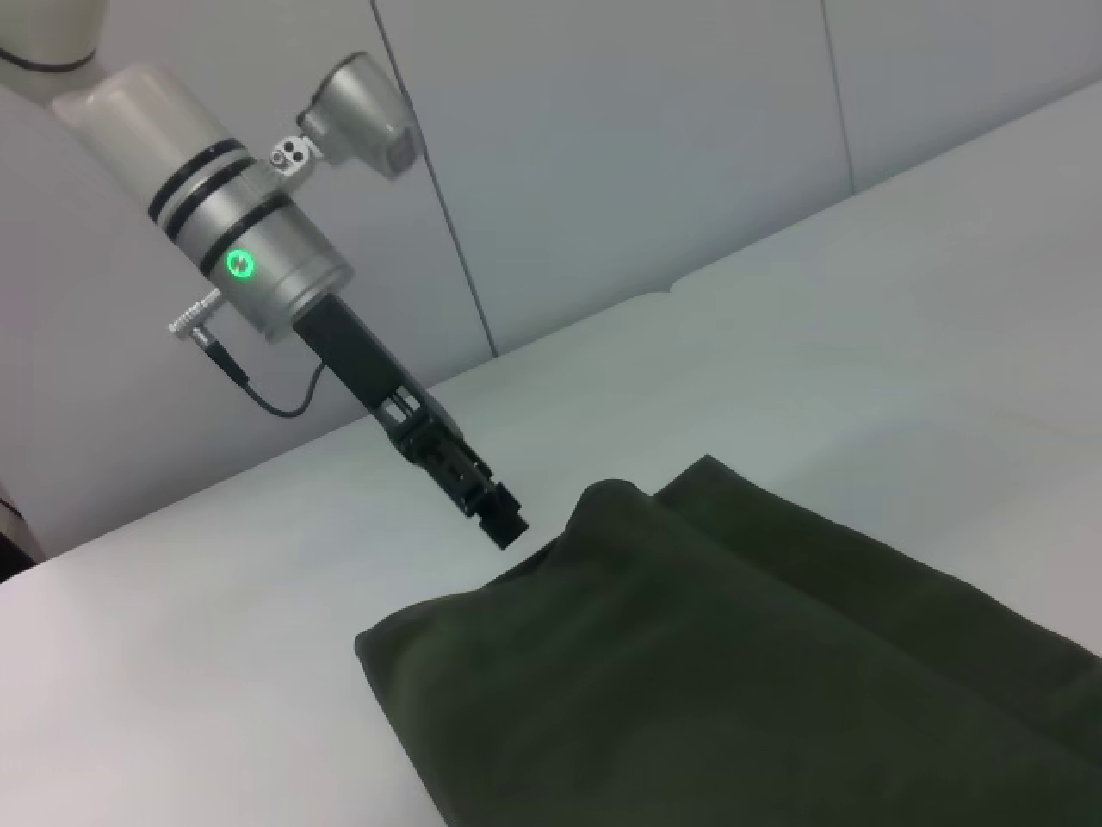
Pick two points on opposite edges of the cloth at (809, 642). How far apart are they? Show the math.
Actual span ≈ 33.2 cm
Endpoints: (357, 642), (1068, 642)
Apparent span = 1068 − 357 = 711 px
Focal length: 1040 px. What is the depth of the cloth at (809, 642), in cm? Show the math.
Distance from the camera = focal length × actual span ÷ apparent span = 1040 × 33.2 ÷ 711 = 48.6 cm
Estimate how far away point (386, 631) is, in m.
0.55
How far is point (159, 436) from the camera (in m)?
0.83
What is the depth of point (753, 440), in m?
0.63
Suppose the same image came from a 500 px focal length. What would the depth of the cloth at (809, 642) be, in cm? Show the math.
Distance from the camera = focal length × actual span ÷ apparent span = 500 × 33.2 ÷ 711 = 23.3 cm
